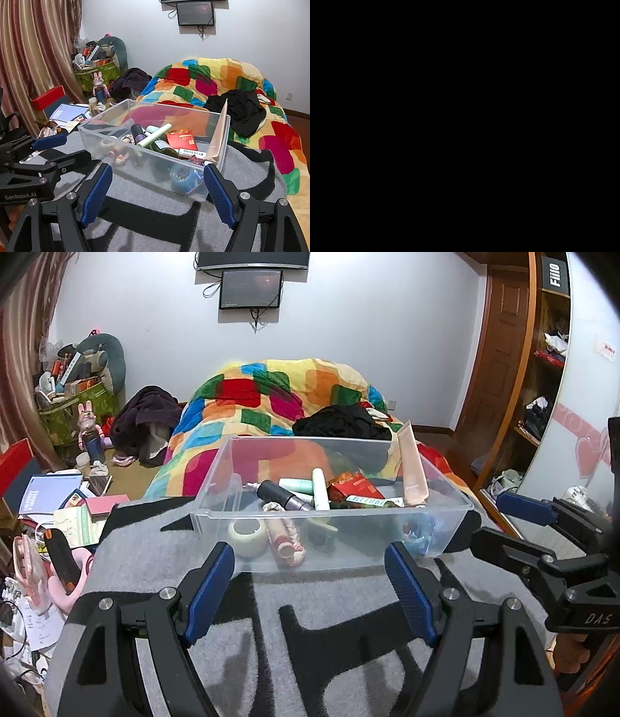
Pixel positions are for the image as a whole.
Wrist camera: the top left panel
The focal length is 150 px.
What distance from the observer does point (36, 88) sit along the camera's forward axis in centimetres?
128.8

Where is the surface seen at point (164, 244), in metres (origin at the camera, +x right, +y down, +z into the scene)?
(0.012, 0.145, 0.135)

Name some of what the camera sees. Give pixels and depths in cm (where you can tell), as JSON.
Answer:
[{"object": "multicoloured quilt", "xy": [219, 78], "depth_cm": 78.0}, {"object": "white tube", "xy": [157, 135], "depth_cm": 29.8}, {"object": "dark bottle", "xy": [137, 132], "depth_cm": 32.2}, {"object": "red packet", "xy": [181, 138], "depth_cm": 28.8}, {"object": "clear plastic bin", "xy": [151, 177]}]

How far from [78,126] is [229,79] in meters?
0.815

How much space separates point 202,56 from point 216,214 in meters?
1.699

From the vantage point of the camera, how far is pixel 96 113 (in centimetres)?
101.2

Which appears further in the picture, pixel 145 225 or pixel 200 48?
pixel 200 48

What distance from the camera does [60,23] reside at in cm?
130.7

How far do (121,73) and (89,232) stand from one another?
6.369 ft

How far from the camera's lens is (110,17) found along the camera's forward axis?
1552 mm

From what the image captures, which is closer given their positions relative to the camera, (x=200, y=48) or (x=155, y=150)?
(x=155, y=150)

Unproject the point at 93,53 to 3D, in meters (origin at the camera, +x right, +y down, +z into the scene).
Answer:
(-0.826, -0.972, 1.656)

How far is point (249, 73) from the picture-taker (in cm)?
71.2

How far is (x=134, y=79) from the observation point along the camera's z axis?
1.032 m

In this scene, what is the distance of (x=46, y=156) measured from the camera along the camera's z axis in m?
0.288

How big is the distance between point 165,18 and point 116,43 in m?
0.708

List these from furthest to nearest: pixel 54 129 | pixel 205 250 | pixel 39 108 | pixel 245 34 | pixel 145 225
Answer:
pixel 245 34
pixel 39 108
pixel 54 129
pixel 145 225
pixel 205 250

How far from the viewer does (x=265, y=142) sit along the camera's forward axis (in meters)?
0.416
